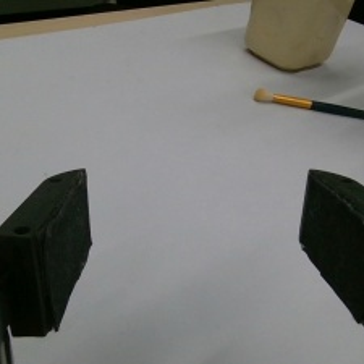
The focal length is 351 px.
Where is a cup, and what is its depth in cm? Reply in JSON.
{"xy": [296, 30], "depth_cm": 34.5}
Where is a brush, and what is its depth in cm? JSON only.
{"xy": [340, 110], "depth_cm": 32.2}
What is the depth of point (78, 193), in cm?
9.4
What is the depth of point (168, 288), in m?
0.175
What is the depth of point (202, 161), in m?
0.255
